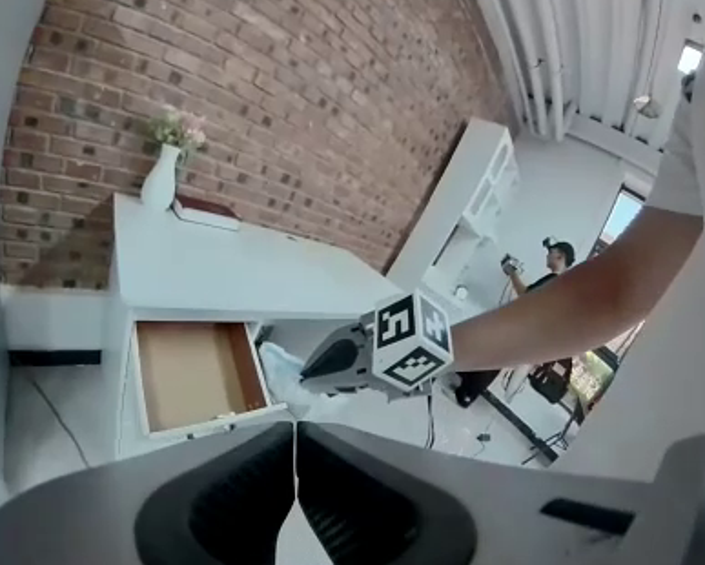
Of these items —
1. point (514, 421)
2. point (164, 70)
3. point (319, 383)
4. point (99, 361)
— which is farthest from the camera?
point (514, 421)

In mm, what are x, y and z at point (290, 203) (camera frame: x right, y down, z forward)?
(-293, -390, 1288)

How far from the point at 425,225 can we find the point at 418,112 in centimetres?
80.5

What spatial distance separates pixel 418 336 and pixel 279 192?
1.12 meters

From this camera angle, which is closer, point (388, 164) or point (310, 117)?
point (310, 117)

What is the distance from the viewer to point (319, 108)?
1.10m

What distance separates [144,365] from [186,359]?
114 millimetres

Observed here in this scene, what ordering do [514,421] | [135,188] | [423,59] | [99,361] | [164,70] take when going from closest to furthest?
[164,70]
[135,188]
[99,361]
[423,59]
[514,421]

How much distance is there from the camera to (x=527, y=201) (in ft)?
9.26

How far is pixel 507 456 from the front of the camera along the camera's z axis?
7.072 feet

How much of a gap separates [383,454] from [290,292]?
2.349 feet

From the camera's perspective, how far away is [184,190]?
0.89 meters

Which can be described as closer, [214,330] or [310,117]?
[214,330]

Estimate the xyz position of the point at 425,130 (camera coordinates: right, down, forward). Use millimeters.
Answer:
(498, -983, 1689)

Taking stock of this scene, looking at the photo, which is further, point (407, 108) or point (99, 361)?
point (407, 108)

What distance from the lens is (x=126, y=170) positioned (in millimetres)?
698

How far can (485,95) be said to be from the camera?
1.98m

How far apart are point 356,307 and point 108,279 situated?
977mm

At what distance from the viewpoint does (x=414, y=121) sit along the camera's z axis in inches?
61.85

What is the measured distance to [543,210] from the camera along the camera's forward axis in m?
2.73

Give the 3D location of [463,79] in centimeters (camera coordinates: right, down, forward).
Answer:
(83.0, -141.3, 168.5)

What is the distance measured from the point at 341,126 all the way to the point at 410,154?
644 millimetres

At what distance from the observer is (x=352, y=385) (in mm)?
332
